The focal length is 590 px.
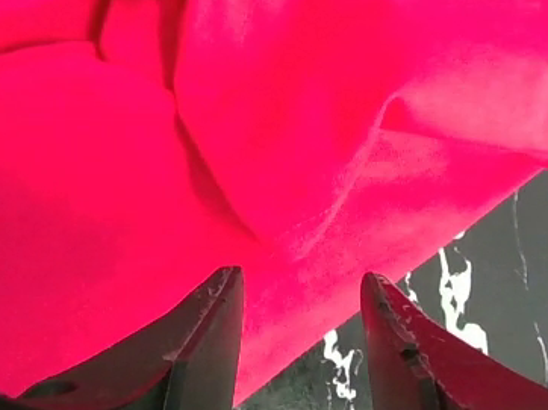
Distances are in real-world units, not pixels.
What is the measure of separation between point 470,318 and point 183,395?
210 mm

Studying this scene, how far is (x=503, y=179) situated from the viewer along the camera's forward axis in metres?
0.258

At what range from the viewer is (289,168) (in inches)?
6.38

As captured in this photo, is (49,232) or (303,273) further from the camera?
(303,273)

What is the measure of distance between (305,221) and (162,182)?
41mm

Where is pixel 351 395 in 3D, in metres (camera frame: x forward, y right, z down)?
(0.221, 0.030, 0.072)

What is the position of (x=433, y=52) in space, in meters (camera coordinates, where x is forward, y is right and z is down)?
(0.158, 0.043, -0.041)

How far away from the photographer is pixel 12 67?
136 mm

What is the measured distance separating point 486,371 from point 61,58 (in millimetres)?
115

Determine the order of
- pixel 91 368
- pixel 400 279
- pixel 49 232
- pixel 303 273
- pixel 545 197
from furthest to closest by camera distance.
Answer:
pixel 545 197, pixel 400 279, pixel 303 273, pixel 49 232, pixel 91 368

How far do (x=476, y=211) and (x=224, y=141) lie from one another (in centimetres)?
13.3

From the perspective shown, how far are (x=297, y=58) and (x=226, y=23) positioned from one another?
22 mm

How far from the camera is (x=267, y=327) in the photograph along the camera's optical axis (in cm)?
18.5

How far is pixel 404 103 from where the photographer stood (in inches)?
6.14

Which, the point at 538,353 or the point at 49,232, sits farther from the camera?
the point at 538,353

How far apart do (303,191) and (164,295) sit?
4.8 cm

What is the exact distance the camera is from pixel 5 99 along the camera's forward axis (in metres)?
0.136

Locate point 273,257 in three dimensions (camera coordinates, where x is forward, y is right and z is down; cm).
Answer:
(18.5, 0.0, 1.7)

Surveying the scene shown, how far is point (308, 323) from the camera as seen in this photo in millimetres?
196

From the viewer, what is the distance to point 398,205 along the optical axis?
0.220 meters

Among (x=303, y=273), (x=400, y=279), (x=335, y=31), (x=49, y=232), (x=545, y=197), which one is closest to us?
(x=49, y=232)

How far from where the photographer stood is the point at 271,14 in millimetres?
165

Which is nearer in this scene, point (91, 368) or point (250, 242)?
point (91, 368)
